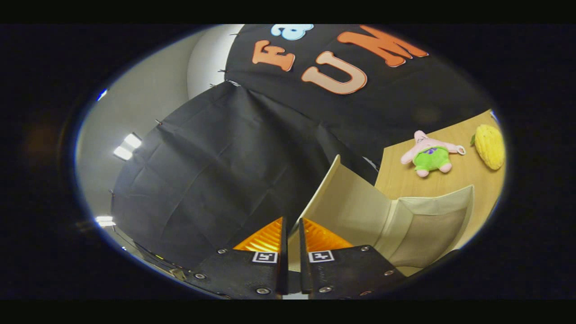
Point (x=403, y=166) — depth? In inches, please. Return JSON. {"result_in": 14}
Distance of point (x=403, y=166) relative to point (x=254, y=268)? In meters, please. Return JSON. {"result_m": 0.52}
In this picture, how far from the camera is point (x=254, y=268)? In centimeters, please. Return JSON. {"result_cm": 5}
